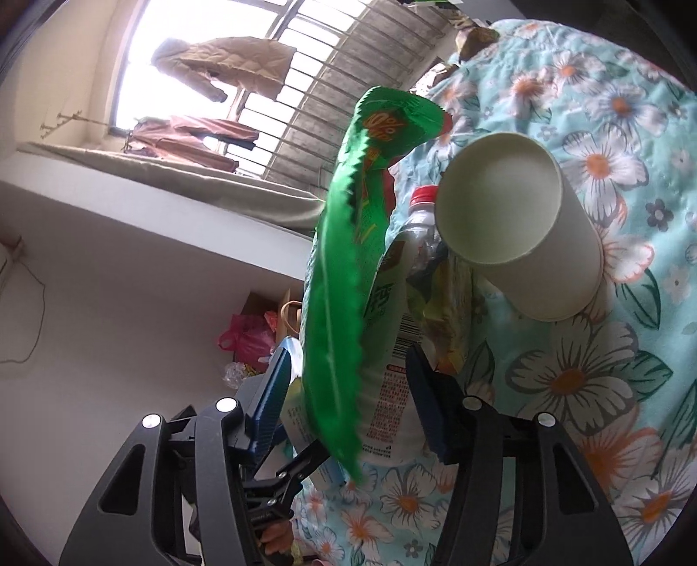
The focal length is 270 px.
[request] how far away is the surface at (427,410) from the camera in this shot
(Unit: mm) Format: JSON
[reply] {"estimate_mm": 83}
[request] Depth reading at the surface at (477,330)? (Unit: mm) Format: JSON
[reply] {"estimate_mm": 157}
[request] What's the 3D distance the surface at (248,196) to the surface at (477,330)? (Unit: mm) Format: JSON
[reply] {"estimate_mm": 1358}
